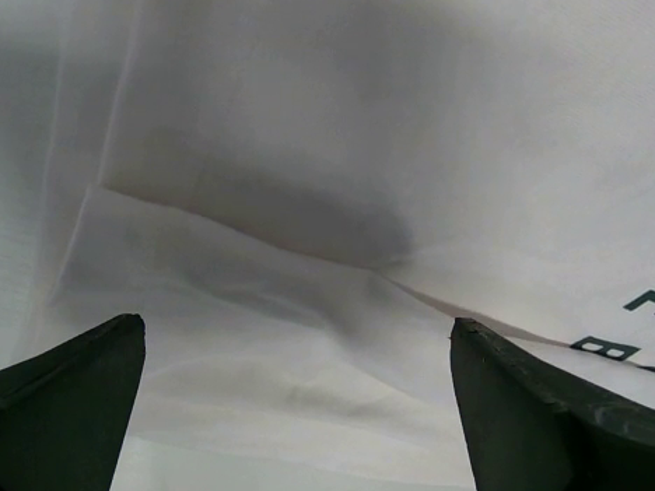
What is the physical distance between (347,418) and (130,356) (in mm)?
131

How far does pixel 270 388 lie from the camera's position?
22.3 centimetres

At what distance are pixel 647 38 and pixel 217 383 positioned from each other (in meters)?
0.18

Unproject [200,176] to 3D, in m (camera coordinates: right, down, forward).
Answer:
(-0.034, -0.018, 0.149)

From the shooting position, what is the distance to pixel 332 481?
0.30 meters

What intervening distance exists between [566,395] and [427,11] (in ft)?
0.27

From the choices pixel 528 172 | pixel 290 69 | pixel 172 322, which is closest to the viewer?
pixel 290 69

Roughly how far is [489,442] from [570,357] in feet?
0.39

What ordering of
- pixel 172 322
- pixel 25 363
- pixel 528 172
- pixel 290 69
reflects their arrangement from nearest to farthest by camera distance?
pixel 25 363
pixel 290 69
pixel 528 172
pixel 172 322

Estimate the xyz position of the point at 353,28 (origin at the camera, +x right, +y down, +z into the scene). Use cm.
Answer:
(0.6, -4.8, 12.3)

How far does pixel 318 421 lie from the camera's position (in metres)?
0.24

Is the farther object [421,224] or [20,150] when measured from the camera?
[421,224]

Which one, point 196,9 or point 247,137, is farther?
point 247,137

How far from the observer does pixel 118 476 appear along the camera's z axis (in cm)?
28.5

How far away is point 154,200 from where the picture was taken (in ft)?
0.50

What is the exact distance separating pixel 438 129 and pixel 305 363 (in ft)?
0.36

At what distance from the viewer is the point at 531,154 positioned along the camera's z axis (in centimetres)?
14.8

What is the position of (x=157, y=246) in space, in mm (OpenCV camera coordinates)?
(-52, 0, 166)

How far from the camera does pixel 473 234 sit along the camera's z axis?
0.17 m

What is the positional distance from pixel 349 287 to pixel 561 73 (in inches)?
3.48

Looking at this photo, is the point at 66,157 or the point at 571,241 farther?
the point at 571,241

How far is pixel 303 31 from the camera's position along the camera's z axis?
0.12 m

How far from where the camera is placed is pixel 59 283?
17.5cm
